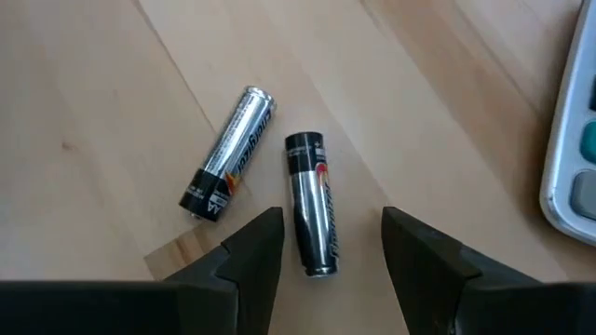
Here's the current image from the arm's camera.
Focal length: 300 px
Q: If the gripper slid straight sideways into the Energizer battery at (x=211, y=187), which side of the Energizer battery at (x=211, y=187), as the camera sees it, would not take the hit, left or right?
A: Left
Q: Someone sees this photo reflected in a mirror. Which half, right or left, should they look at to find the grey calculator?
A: Left
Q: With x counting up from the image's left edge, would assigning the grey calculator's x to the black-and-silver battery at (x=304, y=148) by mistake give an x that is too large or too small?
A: Too large
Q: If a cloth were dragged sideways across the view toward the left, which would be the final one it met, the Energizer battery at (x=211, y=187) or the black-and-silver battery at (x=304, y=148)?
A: The Energizer battery
